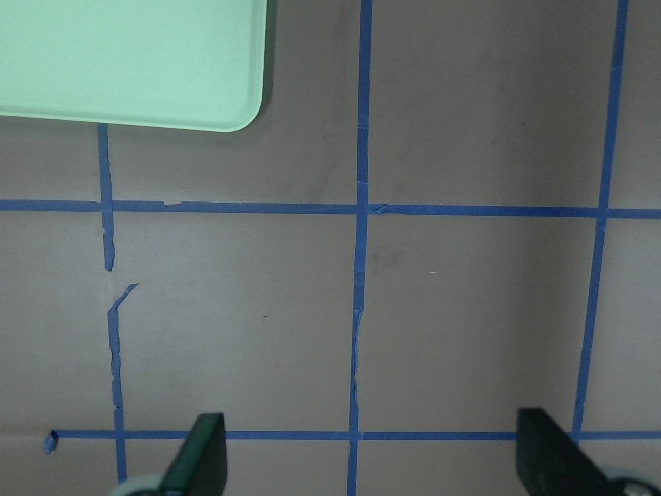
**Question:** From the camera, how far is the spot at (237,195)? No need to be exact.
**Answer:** About 46 cm

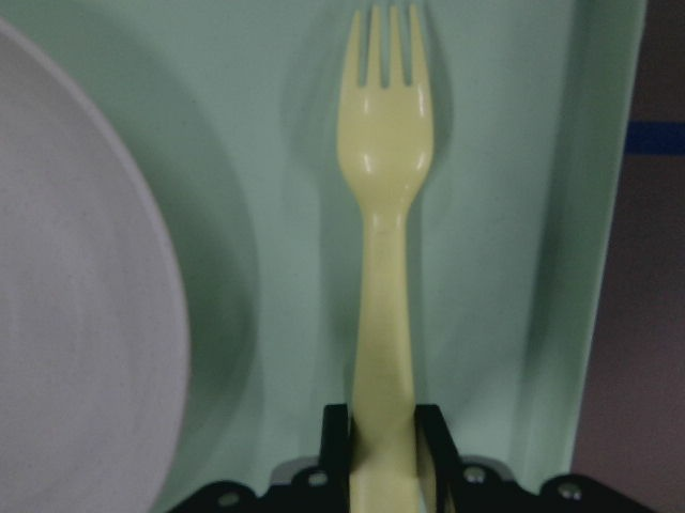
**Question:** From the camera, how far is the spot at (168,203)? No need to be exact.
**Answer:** About 16 cm

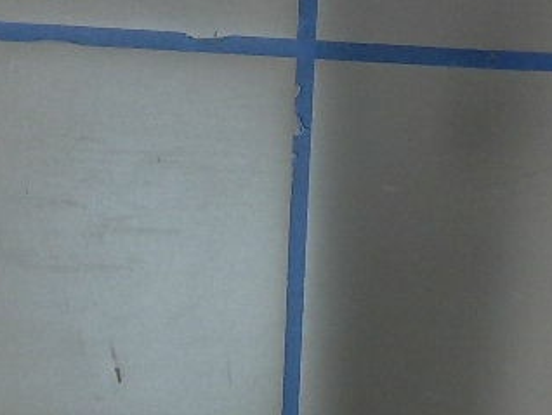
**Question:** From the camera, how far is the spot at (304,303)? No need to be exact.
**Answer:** About 47 cm

